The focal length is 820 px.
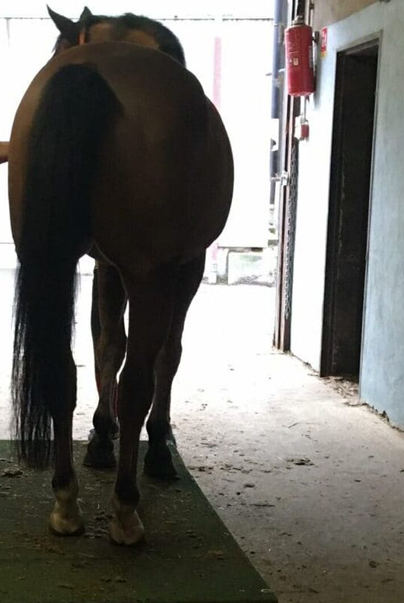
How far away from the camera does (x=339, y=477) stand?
10.5 feet

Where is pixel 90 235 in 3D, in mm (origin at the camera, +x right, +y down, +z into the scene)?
(-291, -173, 2145)

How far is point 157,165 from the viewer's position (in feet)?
6.85

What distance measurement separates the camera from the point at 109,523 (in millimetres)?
2394

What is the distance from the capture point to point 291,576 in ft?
7.72

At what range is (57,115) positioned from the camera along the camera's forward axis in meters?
2.00

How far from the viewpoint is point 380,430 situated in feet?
12.6

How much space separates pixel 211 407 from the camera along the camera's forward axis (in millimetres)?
4055

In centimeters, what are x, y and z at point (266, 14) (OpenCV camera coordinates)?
(77, -344, 991)

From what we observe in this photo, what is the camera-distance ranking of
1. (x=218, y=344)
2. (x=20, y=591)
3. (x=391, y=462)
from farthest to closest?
(x=218, y=344)
(x=391, y=462)
(x=20, y=591)

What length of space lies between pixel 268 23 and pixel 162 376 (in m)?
7.82

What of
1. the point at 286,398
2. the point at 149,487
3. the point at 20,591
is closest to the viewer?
the point at 20,591

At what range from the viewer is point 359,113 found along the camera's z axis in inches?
185

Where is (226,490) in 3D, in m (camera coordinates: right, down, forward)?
(0.09, 0.69, 2.99)

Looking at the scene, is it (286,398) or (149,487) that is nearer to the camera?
(149,487)

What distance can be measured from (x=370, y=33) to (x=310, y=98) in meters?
1.03

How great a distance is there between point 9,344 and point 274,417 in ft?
7.05

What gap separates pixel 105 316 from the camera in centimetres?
281

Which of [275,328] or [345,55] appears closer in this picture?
[345,55]

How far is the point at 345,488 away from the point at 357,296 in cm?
196

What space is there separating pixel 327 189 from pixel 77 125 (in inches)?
117

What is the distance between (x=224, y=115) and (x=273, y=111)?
50.6 inches

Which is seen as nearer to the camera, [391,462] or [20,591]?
[20,591]
